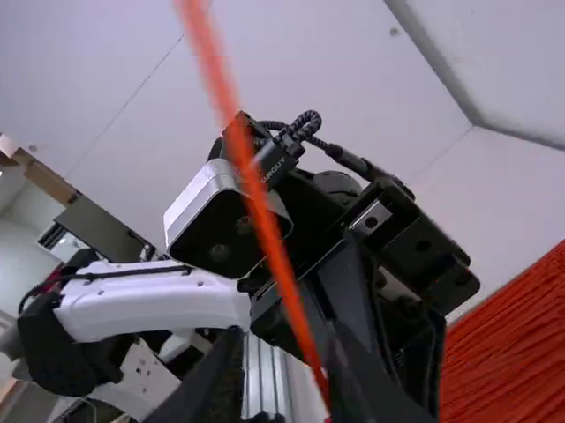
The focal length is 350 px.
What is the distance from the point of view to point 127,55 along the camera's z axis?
0.697m

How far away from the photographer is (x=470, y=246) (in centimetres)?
60.9

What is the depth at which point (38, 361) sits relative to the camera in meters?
0.321

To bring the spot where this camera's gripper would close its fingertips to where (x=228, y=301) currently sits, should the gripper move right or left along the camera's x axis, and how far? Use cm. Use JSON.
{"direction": "left", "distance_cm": 4.6}

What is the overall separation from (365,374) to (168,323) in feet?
0.920

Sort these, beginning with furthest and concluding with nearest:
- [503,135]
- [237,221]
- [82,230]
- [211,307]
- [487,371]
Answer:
[82,230], [503,135], [487,371], [211,307], [237,221]

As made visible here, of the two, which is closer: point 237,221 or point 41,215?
point 237,221

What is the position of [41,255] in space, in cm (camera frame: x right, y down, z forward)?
(-368.0, 60.3, 521.9)

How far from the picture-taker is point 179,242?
137mm

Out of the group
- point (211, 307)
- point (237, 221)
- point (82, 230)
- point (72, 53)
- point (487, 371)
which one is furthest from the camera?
point (82, 230)

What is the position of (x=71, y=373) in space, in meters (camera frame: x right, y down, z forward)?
(-0.206, 0.153, 0.333)

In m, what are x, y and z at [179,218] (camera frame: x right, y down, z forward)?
(-0.042, 0.001, 0.140)

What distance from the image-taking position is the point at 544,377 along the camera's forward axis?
0.399 meters

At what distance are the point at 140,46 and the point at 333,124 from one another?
0.436 metres

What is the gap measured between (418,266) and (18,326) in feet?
1.086

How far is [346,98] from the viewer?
2.545 feet

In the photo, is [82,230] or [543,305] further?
[82,230]

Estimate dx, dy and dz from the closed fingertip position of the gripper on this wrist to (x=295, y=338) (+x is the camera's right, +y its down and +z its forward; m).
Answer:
(0.005, 0.026, 0.076)

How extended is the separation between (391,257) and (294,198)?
2.10 inches

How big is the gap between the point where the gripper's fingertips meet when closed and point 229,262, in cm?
6.4

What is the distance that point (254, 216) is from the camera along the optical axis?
141 mm

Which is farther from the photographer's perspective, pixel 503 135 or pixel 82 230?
pixel 82 230

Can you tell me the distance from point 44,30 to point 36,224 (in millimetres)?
5643

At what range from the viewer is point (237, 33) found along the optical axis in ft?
2.299

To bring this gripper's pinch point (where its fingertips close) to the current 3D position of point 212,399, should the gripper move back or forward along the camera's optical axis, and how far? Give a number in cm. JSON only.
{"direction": "back", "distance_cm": 3.5}

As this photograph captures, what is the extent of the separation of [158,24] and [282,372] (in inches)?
29.16

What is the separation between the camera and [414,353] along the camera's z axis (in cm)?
14.7
